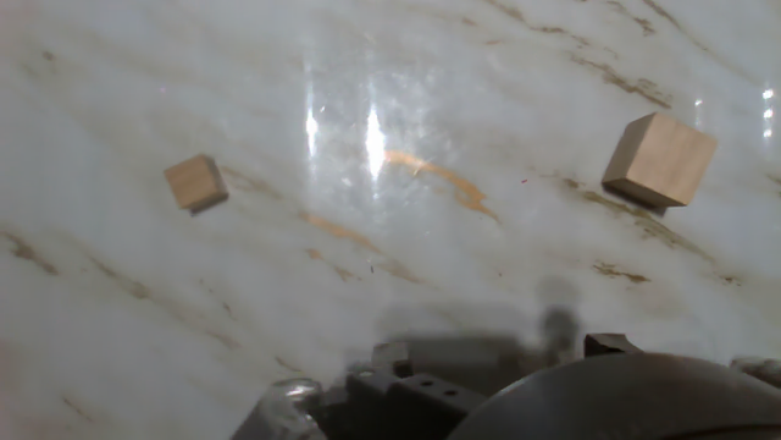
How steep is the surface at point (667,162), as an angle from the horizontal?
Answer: 2 deg
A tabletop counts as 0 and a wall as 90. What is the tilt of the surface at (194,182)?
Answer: 2 deg
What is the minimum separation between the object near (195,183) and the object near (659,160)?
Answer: 278 mm
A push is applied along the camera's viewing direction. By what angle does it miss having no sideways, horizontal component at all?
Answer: 1 deg
